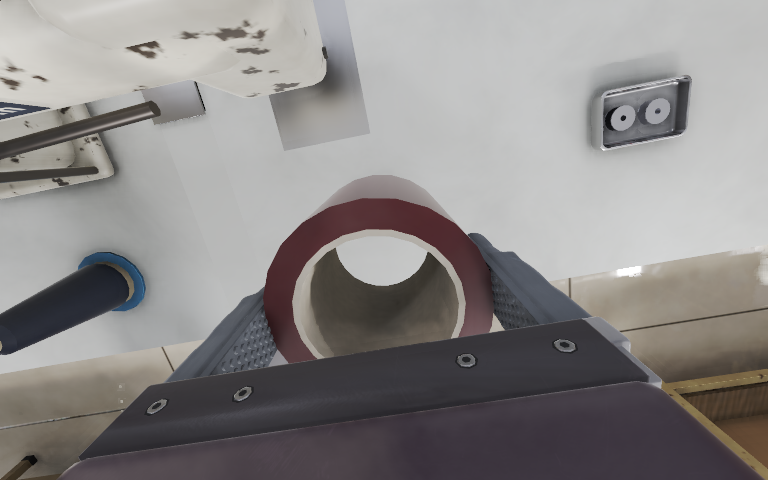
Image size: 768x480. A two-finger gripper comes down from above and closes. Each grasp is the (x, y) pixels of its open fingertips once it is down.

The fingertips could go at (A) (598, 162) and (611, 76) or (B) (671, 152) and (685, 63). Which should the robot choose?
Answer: A

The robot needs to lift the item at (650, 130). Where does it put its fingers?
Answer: [[632, 153], [636, 73]]

